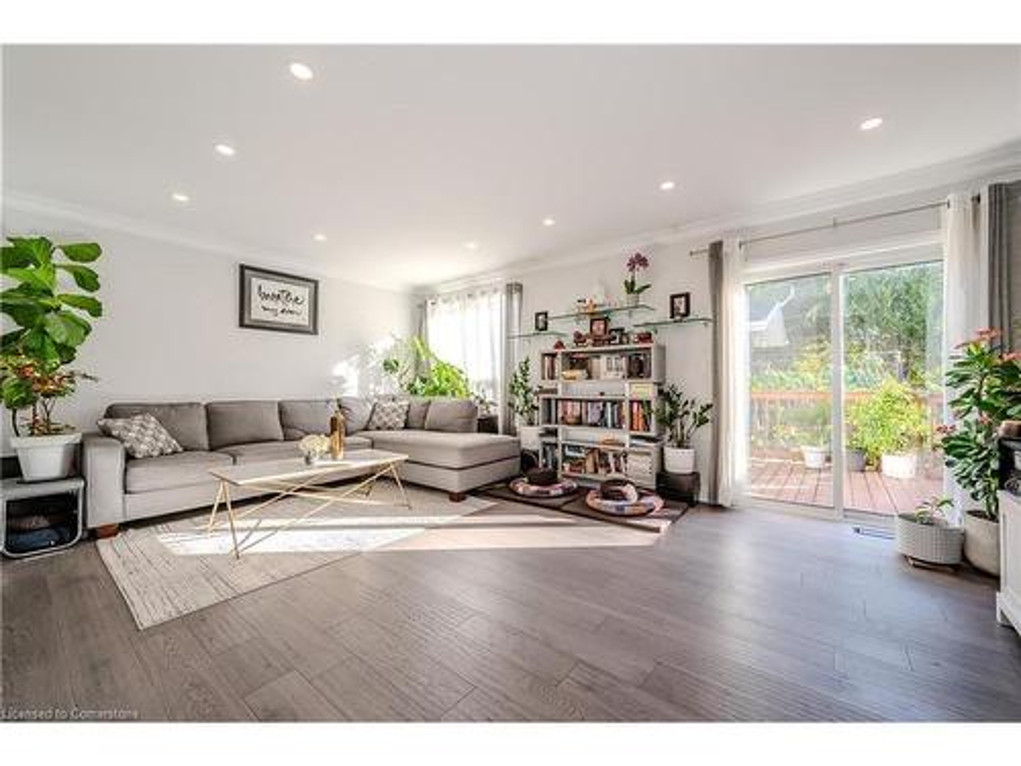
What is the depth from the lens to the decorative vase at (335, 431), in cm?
304.3
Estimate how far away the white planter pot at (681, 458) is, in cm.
347.6
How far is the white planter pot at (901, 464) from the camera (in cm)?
296.9
